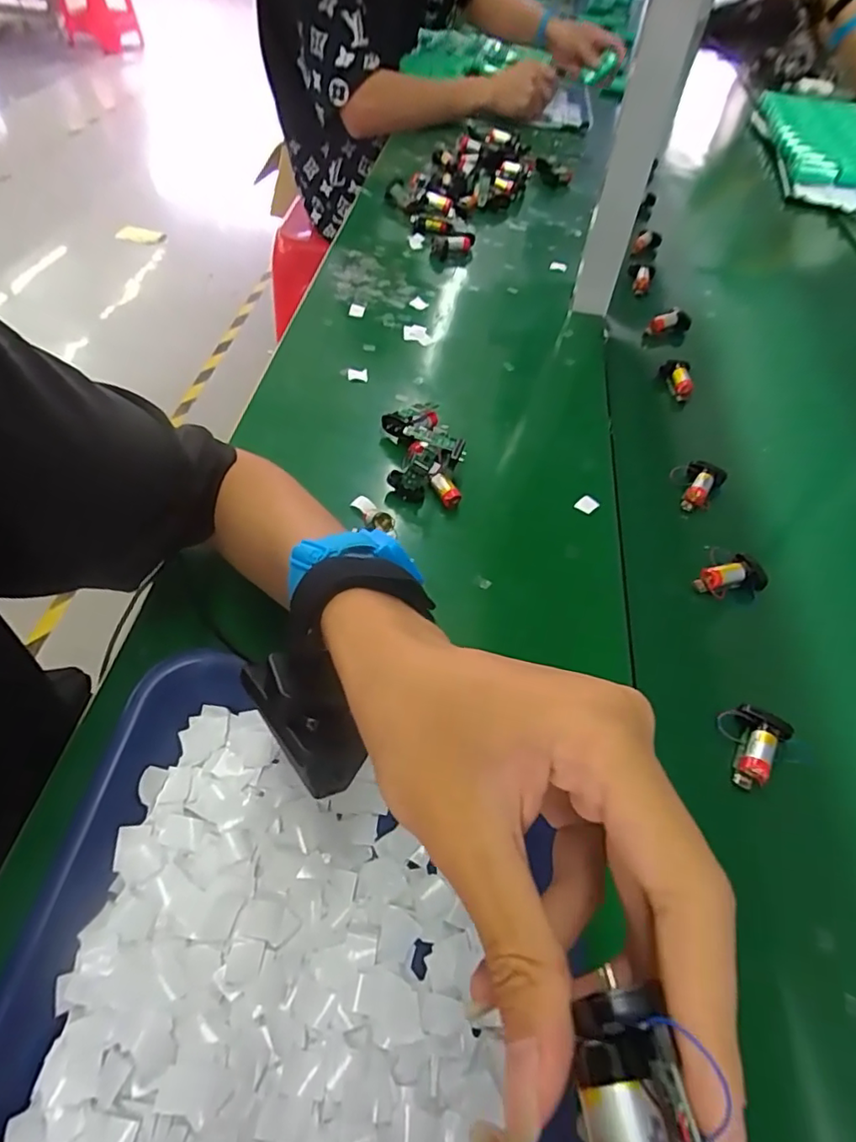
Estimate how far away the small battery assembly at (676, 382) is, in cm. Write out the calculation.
Edges: (680, 360), (680, 404)
True size ≈ 4.7 cm
Apparent size = 404 - 360 = 44 px
Focal length ≈ 570 px
Distance from the camera = focal length * true size / apparent size = 570 * 4.7 / 44 = 60.9 cm
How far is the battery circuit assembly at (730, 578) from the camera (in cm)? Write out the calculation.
Edges: (692, 585), (767, 577)
True size ≈ 6.0 cm
Apparent size = sqrt((767 - 692)^2 + (585 - 577)^2) = 75 px
Distance from the camera = focal length * true size / apparent size = 570 * 6.0 / 75 = 45.6 cm
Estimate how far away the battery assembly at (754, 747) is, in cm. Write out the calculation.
Edges: (747, 703), (747, 792)
True size ≈ 5.7 cm
Apparent size = 792 - 703 = 89 px
Distance from the camera = focal length * true size / apparent size = 570 * 5.7 / 89 = 36.5 cm
